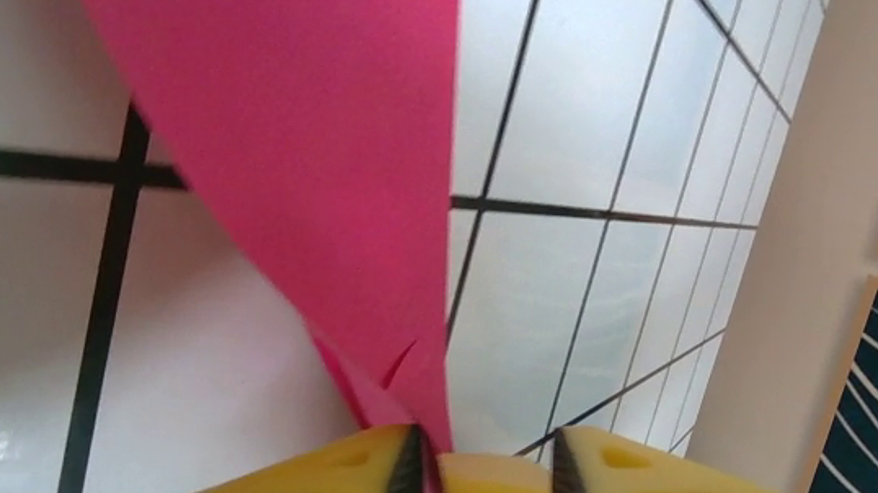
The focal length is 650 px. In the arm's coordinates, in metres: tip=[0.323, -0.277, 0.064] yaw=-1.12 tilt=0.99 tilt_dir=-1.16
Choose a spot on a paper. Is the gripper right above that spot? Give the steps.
Paper: pixel (276, 28)
Where the gripper would land: (242, 326)
Gap right in the picture ≈ 0.014 m
Gap up in the picture ≈ 0.052 m
Picture right, in the arm's axes = (cos(yaw), sin(yaw)) = (cos(-1.12), sin(-1.12)) = (0.436, -0.900)
Picture up, in the arm's axes = (-sin(yaw), cos(yaw)) = (0.900, 0.436)
Move = gap right · picture right + gap up · picture up = 0.014 · (0.436, -0.900) + 0.052 · (0.900, 0.436) = (0.053, 0.010) m
New position = tip + move = (0.323, -0.277) + (0.053, 0.010) = (0.376, -0.267) m
Length of the move = √(0.053² + 0.010²) = 0.054 m
Lined up (within 0.02 m)? 0.054 ≥ 0.02, so no
